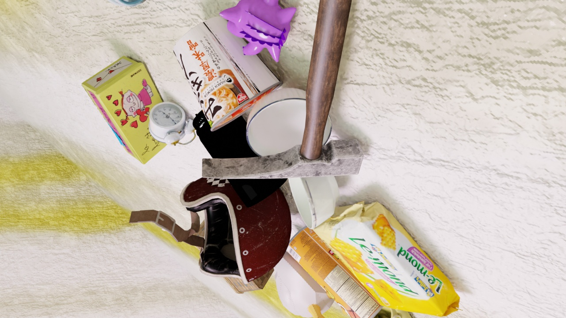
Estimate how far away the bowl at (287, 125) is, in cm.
57.3
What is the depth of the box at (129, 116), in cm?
92.6
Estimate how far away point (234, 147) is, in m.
0.67
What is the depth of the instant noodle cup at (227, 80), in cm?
57.4
